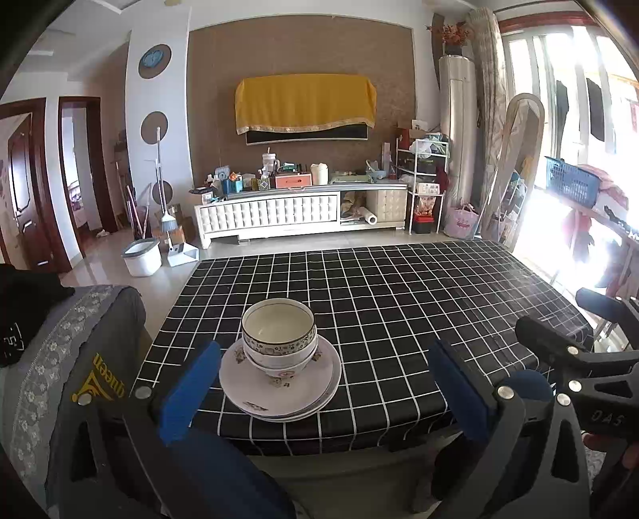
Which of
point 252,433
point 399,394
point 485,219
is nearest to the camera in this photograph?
point 252,433

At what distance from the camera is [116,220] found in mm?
2482

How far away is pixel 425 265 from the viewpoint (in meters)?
0.639

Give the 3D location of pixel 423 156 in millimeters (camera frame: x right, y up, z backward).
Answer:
(812, 905, -1718)

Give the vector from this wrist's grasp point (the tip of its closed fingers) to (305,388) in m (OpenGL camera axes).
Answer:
(-0.023, -0.128, -0.173)

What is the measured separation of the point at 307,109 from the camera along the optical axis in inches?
67.05

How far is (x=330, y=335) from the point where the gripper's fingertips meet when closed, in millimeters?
303

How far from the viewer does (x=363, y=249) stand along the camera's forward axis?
739 millimetres

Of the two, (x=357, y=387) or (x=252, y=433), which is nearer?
(x=252, y=433)

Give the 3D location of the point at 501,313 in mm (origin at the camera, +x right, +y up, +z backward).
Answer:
(399, -101, -436)

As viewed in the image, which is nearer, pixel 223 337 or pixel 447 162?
pixel 223 337

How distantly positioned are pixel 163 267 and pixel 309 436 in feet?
5.911

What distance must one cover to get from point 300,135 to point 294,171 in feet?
1.280

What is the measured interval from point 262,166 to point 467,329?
2.004 metres

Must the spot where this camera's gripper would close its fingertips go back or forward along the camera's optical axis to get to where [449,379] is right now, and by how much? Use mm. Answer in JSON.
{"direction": "back", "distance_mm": 54}

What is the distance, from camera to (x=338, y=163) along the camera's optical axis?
6.635 ft

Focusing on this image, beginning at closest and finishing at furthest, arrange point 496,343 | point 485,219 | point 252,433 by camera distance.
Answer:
point 252,433 → point 496,343 → point 485,219

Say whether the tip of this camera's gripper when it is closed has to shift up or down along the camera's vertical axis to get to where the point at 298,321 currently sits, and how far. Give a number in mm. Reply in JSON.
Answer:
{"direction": "down", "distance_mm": 33}

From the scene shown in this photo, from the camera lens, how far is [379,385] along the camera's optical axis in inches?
12.70

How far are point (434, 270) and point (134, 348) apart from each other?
36.43 inches

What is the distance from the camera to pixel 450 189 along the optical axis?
1891mm

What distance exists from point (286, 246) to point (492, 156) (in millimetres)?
2008

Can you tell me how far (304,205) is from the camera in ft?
6.013

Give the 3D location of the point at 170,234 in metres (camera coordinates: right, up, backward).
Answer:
(-1.225, 0.270, -1.683)

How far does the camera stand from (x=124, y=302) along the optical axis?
587 millimetres

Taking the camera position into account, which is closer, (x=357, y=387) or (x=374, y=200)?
(x=357, y=387)

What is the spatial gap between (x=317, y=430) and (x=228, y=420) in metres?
0.121
